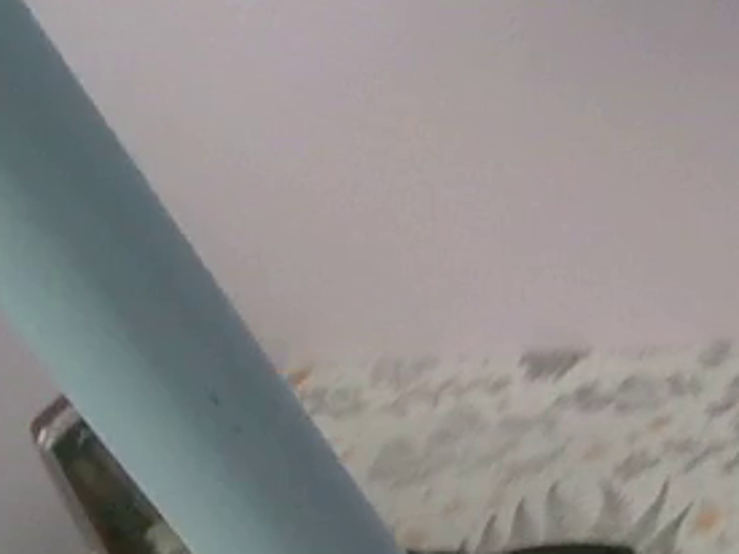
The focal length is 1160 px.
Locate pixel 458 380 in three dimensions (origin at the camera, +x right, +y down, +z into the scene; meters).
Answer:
(0.063, 0.071, 0.789)

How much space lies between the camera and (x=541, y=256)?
0.70 m

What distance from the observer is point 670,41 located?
0.56 meters

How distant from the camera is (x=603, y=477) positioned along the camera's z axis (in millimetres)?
605

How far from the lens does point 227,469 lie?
4.84 inches

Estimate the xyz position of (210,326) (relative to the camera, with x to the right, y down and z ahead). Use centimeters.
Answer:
(-1.5, 0.5, 12.2)

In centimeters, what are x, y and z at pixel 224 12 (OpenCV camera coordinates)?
(-8.4, -16.1, 74.8)

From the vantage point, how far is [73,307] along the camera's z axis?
0.12 meters

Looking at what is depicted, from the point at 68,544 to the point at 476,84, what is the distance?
485 mm

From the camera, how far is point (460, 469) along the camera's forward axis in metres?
0.69

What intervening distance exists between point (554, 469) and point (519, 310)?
14.2 cm

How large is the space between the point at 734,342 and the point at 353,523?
558 mm

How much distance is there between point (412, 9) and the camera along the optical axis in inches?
25.56

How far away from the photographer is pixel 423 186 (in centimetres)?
73.3

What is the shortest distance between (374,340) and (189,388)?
0.75 m

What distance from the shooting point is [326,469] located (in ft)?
0.42
